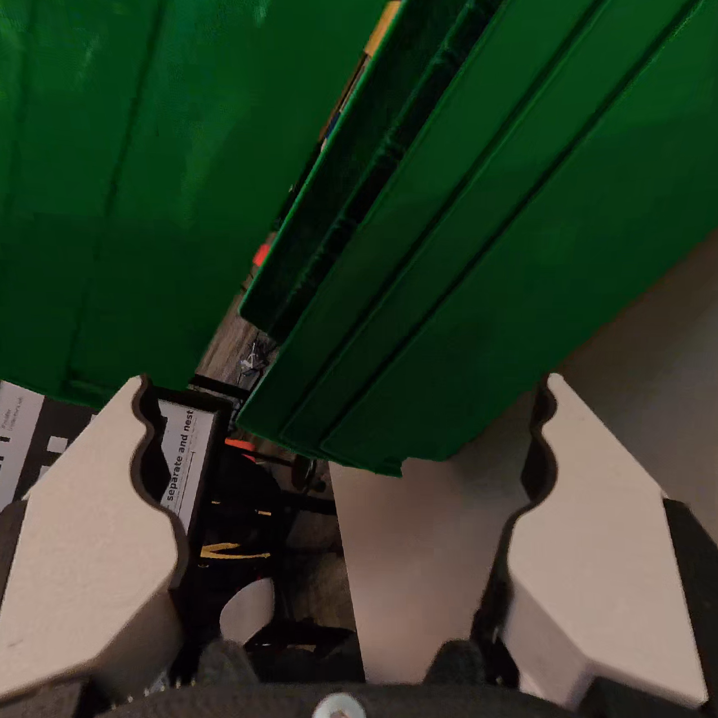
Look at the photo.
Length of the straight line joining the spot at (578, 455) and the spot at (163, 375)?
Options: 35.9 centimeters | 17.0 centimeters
17.0 centimeters
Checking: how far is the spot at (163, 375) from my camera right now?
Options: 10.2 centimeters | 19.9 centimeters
19.9 centimeters
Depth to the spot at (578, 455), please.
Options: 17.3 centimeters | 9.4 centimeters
9.4 centimeters
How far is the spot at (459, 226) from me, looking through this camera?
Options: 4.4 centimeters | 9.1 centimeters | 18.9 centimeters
18.9 centimeters
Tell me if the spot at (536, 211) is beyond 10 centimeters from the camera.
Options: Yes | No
Yes
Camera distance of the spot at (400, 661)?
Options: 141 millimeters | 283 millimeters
283 millimeters
